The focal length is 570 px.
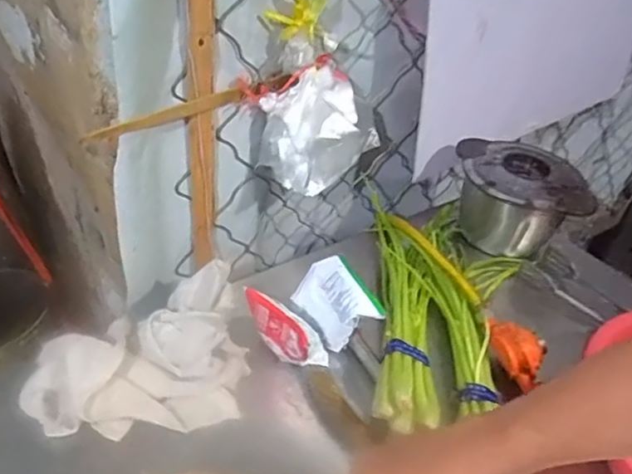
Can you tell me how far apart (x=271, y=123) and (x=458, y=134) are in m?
0.672

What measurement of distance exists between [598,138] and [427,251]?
0.768 meters

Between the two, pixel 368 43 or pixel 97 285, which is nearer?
pixel 368 43

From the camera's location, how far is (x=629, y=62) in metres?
1.354

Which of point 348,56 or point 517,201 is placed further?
point 348,56

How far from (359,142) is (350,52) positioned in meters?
0.170

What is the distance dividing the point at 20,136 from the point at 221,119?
22.18 inches

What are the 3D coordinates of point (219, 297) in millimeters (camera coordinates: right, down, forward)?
(-141, 88, 821)

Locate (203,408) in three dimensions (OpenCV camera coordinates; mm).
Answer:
(-142, 218, 713)

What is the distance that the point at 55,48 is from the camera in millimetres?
798

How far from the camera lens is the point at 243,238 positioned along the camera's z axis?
1060mm

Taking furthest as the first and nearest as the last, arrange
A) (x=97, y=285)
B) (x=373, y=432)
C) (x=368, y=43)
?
1. (x=97, y=285)
2. (x=368, y=43)
3. (x=373, y=432)

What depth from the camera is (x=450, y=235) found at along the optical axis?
3.342 feet

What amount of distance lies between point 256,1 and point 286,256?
55.6 cm

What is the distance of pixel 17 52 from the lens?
37.32 inches

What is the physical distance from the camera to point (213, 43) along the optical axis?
31.63 inches

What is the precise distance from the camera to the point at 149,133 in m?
0.774

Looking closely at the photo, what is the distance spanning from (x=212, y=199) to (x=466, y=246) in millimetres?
446

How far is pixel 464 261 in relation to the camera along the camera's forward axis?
3.314ft

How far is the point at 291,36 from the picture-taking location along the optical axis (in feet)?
2.855

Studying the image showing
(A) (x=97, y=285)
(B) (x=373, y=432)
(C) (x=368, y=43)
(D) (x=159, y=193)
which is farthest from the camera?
(A) (x=97, y=285)

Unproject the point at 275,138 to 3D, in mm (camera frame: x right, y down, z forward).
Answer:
(-68, -162, 934)
